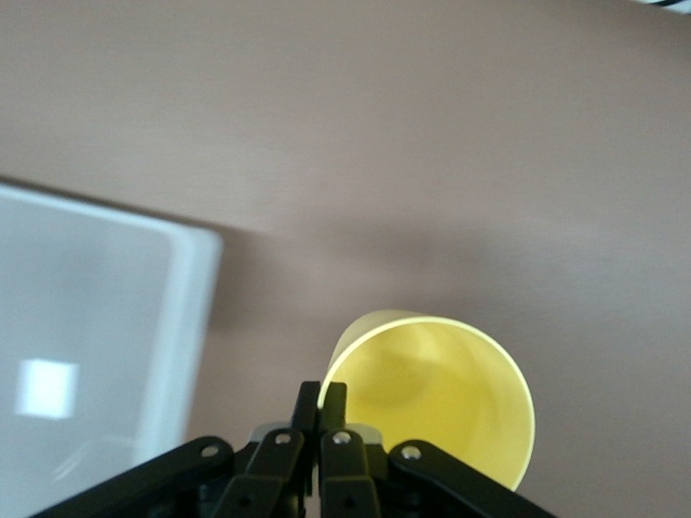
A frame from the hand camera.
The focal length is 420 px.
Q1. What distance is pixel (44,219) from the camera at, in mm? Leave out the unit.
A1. 317

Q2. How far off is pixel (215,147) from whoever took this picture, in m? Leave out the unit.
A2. 0.318

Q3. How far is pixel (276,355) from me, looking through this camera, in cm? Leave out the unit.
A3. 33.7

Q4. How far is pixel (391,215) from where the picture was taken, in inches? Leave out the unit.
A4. 13.0

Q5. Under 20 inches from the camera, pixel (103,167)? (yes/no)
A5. yes

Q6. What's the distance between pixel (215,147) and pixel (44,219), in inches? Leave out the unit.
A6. 5.6

